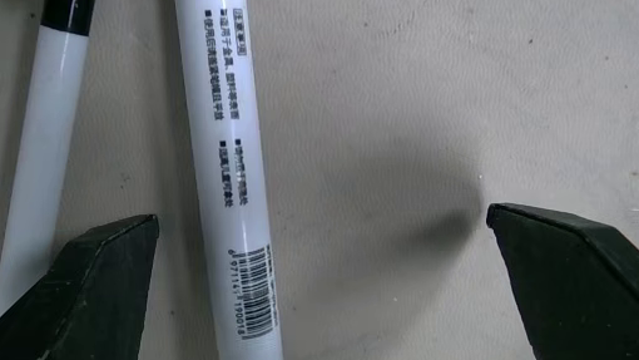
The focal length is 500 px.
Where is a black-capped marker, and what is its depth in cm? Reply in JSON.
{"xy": [50, 108], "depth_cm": 9.1}
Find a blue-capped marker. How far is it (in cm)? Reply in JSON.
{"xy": [226, 138], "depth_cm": 9.3}
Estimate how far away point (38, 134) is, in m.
0.092
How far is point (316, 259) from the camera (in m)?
0.113
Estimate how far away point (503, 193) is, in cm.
11.2
